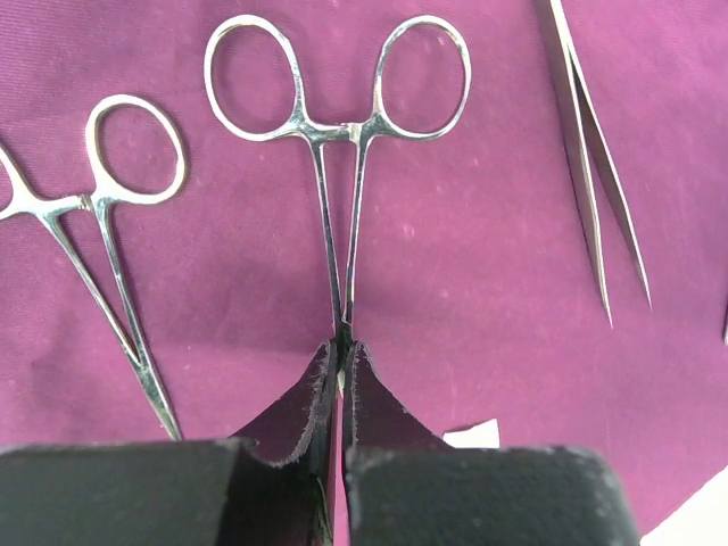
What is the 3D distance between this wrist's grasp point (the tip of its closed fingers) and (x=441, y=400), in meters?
0.05

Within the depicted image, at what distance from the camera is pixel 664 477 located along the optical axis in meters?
0.23

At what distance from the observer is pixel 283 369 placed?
0.16 m

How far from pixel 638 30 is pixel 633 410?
6.16 inches

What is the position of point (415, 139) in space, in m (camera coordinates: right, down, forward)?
(0.013, -0.039, 0.126)

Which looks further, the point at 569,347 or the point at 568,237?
the point at 569,347

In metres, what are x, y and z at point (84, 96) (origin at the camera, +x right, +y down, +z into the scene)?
(-0.071, -0.045, 0.109)

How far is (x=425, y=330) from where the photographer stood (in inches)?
6.28

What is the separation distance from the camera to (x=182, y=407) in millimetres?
162

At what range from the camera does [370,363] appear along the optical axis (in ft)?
0.41

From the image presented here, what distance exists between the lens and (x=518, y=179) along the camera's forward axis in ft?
0.45

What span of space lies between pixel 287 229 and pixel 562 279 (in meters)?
0.10

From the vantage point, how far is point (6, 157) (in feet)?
0.37

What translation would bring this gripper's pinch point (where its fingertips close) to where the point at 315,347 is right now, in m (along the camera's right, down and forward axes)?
(-0.012, 0.001, 0.008)

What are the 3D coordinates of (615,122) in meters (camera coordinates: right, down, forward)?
(0.073, -0.046, 0.131)

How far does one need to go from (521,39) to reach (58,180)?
0.13 m

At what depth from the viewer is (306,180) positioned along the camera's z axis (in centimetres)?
12.7

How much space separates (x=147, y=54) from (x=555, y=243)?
13.2cm

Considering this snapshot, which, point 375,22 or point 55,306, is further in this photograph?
point 55,306

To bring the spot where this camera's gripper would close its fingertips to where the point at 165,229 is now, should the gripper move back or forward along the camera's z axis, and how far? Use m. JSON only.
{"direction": "back", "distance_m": 0.020}

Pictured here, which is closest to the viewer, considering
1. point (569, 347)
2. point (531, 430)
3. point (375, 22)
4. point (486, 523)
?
point (486, 523)

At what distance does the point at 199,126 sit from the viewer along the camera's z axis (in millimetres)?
117

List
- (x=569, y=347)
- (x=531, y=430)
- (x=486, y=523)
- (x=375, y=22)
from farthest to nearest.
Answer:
(x=531, y=430), (x=569, y=347), (x=375, y=22), (x=486, y=523)

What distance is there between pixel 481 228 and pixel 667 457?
6.83 inches

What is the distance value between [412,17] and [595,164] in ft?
0.23

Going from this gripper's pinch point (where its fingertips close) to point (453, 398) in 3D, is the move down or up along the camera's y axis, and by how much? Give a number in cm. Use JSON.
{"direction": "down", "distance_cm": 2.5}
